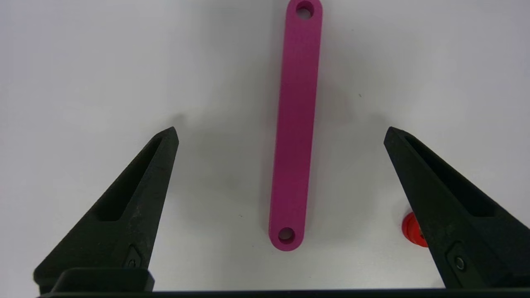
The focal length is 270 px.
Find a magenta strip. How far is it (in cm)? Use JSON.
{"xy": [294, 124], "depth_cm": 13.1}
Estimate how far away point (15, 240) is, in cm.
14.4
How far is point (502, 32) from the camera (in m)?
0.14
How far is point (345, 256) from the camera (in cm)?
14.6
